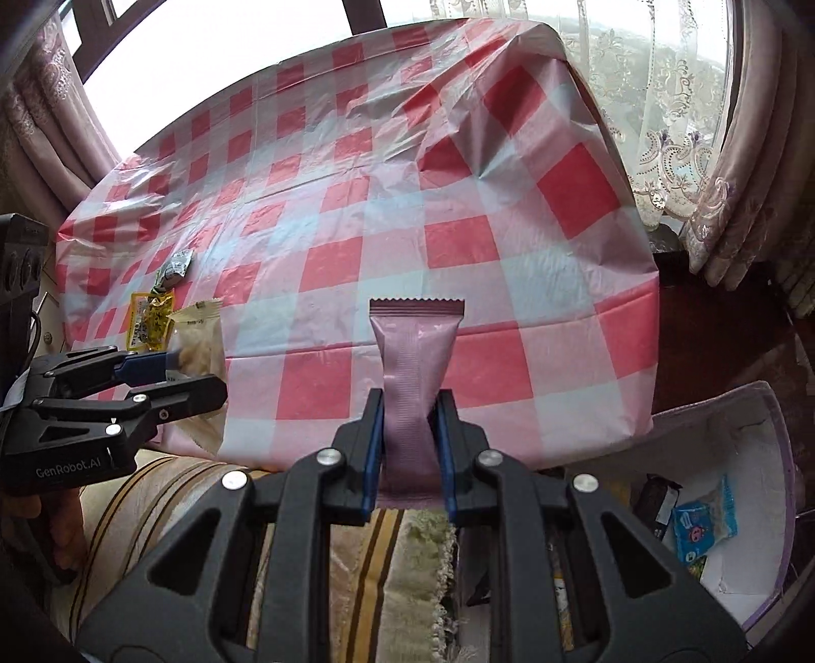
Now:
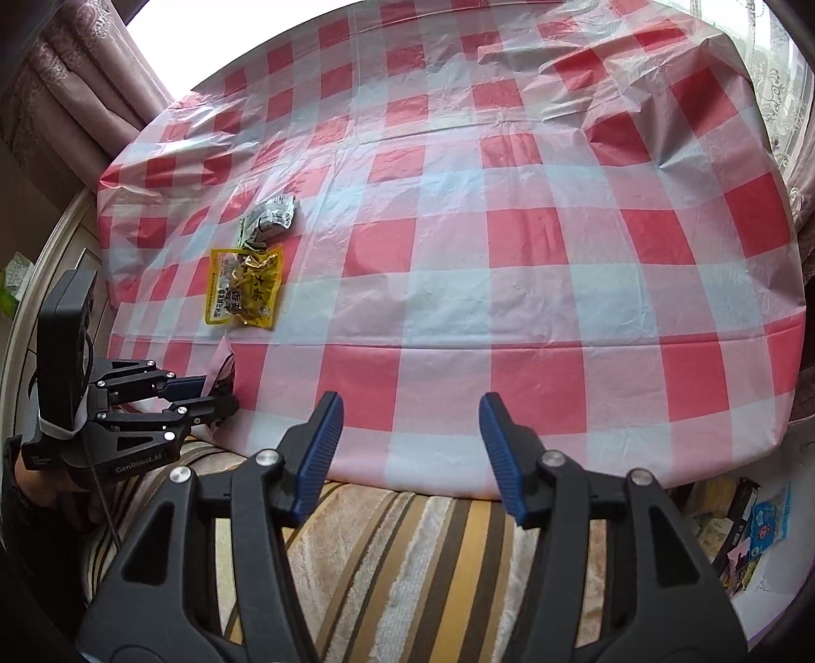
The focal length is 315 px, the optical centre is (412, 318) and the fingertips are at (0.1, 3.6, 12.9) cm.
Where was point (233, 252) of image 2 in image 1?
[145, 296]
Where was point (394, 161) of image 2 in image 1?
[262, 216]
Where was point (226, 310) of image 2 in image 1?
[139, 339]
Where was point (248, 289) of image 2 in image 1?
[152, 323]
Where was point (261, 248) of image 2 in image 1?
[162, 291]
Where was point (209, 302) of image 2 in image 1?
[129, 334]
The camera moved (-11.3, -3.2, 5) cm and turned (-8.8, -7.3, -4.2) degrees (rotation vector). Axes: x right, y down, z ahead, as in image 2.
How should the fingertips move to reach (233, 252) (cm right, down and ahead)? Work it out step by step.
Same point in image 1: (145, 296)
Lens distortion: too large to triangulate
Depth by eye ≈ 25.4 cm
Right of the camera ≈ -16.6 cm
Down from the camera ≈ -6.1 cm
Offset = (right, down, depth) - fingertips = (-16.6, -6.1, 25.4) - (0.1, 3.6, 12.9) = (-16.7, -9.7, 12.5) cm
Is that point where the fingertips would close? no
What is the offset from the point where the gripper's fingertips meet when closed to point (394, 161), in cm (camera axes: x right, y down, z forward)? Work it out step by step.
Same point in image 1: (262, 216)
Lens distortion: too large to triangulate
Depth by eye ≈ 29.2 cm
Right of the camera ≈ -1.9 cm
Down from the camera ≈ -15.9 cm
Offset = (right, down, depth) - fingertips = (-1.9, -15.9, 29.2) - (0.1, 3.6, 12.9) = (-2.0, -19.5, 16.3) cm
Is that point where the fingertips would close? no
